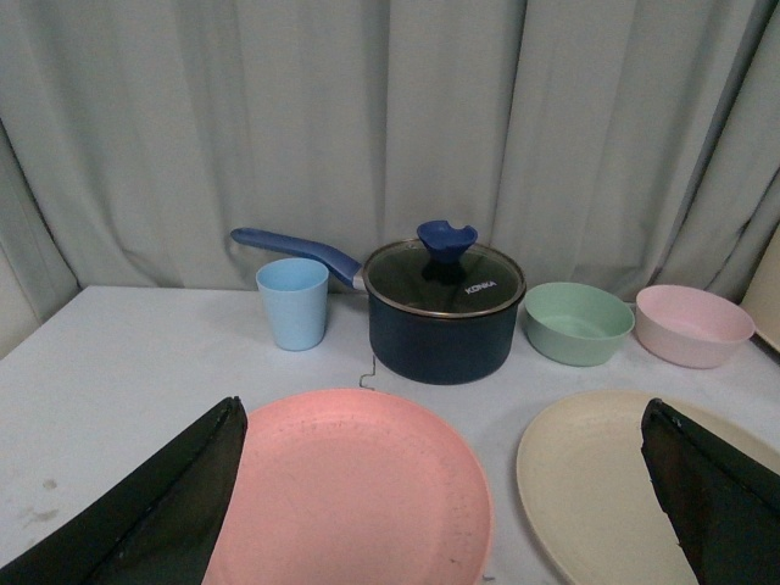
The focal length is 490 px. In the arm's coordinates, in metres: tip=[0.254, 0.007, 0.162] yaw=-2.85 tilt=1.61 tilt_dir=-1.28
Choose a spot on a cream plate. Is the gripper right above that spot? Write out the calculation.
Cream plate: pixel (585, 477)
Going straight down, the gripper lands: below the image
Error right in the image ~ 0.161 m
Error up in the image ~ 0.203 m
Image right, in the arm's axes = (cos(yaw), sin(yaw)) = (cos(-2.85), sin(-2.85)) = (-0.958, -0.287)
Image up, in the arm's axes = (-sin(yaw), cos(yaw)) = (0.287, -0.958)
Move = error right * image right + error up * image up = 0.161 * (-0.958, -0.287) + 0.203 * (0.287, -0.958) = (-0.096, -0.241) m
New position = tip + move = (0.254, 0.007) + (-0.096, -0.241) = (0.158, -0.234) m
Length of the move = sqrt((-0.096)**2 + (-0.241)**2) = 0.259 m
Lined up (within 0.02 m)? 0.259 >= 0.02, so no
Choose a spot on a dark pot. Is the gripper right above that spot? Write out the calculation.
Dark pot: pixel (441, 330)
Going straight down, the gripper lands: below the image
Error right in the image ~ 0.046 m
Error up in the image ~ 0.314 m
Image right, in the arm's axes = (cos(yaw), sin(yaw)) = (cos(-2.85), sin(-2.85)) = (-0.958, -0.287)
Image up, in the arm's axes = (-sin(yaw), cos(yaw)) = (0.287, -0.958)
Move = error right * image right + error up * image up = 0.046 * (-0.958, -0.287) + 0.314 * (0.287, -0.958) = (0.046, -0.314) m
New position = tip + move = (0.254, 0.007) + (0.046, -0.314) = (0.300, -0.307) m
Length of the move = sqrt(0.046**2 + (-0.314)**2) = 0.317 m
Lined up (within 0.02 m)? 0.317 >= 0.02, so no
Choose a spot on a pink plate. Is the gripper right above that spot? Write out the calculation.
Pink plate: pixel (355, 489)
Going straight down, the gripper lands: below the image
Error right in the image ~ -0.027 m
Error up in the image ~ 0.191 m
Image right, in the arm's axes = (cos(yaw), sin(yaw)) = (cos(-2.85), sin(-2.85)) = (-0.958, -0.287)
Image up, in the arm's axes = (-sin(yaw), cos(yaw)) = (0.287, -0.958)
Move = error right * image right + error up * image up = -0.027 * (-0.958, -0.287) + 0.191 * (0.287, -0.958) = (0.081, -0.175) m
New position = tip + move = (0.254, 0.007) + (0.081, -0.175) = (0.335, -0.168) m
Length of the move = sqrt(0.081**2 + (-0.175)**2) = 0.193 m
Lined up (within 0.02 m)? 0.193 >= 0.02, so no
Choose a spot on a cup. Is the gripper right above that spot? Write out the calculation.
Cup: pixel (294, 304)
Going straight down, the gripper lands: below the image
Error right in the image ~ -0.101 m
Error up in the image ~ 0.363 m
Image right, in the arm's axes = (cos(yaw), sin(yaw)) = (cos(-2.85), sin(-2.85)) = (-0.958, -0.287)
Image up, in the arm's axes = (-sin(yaw), cos(yaw)) = (0.287, -0.958)
Move = error right * image right + error up * image up = -0.101 * (-0.958, -0.287) + 0.363 * (0.287, -0.958) = (0.201, -0.319) m
New position = tip + move = (0.254, 0.007) + (0.201, -0.319) = (0.455, -0.312) m
Length of the move = sqrt(0.201**2 + (-0.319)**2) = 0.377 m
Lined up (within 0.02 m)? 0.377 >= 0.02, so no
